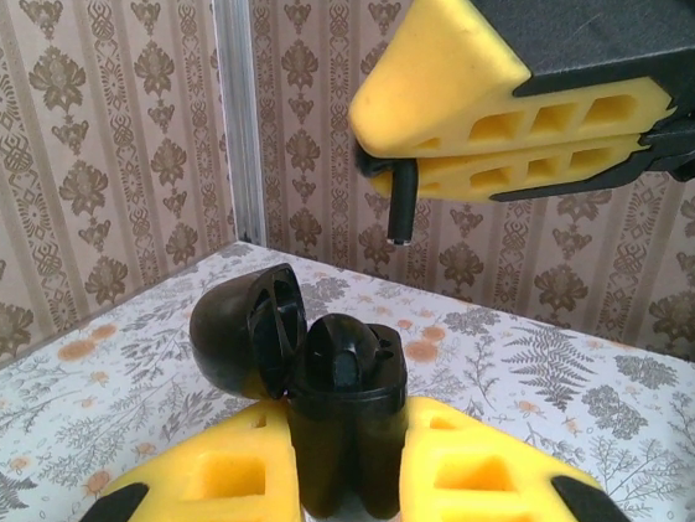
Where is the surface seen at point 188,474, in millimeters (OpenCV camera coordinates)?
(-21, 28, 64)

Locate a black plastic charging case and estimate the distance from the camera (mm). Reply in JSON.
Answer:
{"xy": [342, 384], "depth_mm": 74}

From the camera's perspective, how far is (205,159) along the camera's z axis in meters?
0.79

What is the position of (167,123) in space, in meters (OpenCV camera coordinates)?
(-0.268, -0.205, 0.707)

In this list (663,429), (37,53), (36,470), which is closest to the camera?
(36,470)

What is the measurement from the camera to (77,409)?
0.48 metres

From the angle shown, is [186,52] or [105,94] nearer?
[105,94]

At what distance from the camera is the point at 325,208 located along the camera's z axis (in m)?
0.82

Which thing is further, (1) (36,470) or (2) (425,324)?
(2) (425,324)

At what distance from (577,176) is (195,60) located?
72.3 centimetres

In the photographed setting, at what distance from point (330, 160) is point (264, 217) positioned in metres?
0.19

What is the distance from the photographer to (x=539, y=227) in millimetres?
643

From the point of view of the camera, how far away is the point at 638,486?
41.1cm

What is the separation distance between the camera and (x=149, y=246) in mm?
730

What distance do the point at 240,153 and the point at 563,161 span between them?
0.77 m

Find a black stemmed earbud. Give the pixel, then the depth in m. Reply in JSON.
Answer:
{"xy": [402, 205], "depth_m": 0.116}

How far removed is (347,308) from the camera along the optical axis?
65.4cm

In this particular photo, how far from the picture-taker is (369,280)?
0.72 meters

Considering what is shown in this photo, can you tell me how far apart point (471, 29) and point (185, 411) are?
1.567 ft
